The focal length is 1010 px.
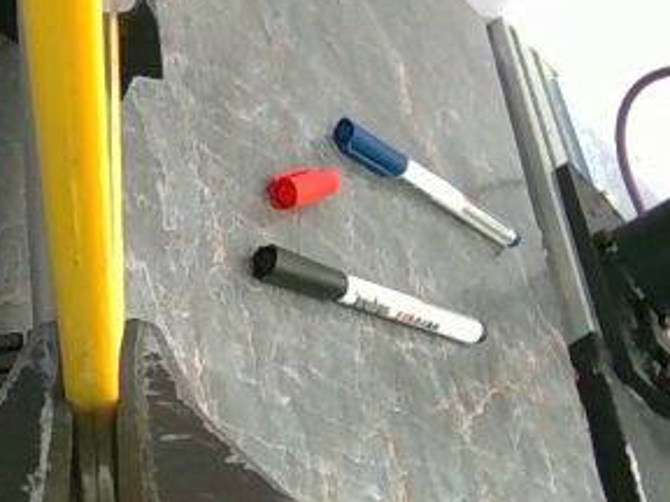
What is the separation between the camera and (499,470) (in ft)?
1.301

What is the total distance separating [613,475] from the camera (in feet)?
1.617

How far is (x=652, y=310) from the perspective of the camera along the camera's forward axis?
2.036ft

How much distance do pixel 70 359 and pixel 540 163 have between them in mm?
599

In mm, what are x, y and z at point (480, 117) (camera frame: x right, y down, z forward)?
(85, -83, 654)

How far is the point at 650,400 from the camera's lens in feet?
1.845

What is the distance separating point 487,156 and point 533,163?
0.077 meters

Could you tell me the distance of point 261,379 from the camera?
30.2 centimetres

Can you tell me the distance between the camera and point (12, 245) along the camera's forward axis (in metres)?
0.246

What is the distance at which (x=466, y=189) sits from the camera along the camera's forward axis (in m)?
0.554

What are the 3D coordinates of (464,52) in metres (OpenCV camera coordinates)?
(0.082, -0.135, 0.712)

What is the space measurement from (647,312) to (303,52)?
0.861ft

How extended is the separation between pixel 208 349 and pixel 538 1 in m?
0.663

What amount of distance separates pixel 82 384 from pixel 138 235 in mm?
187

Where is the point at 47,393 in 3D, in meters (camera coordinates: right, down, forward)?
(-0.032, 0.016, 0.108)

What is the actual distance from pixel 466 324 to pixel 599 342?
0.141 meters

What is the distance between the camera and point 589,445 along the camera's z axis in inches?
19.16

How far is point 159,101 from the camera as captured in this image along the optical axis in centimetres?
34.6
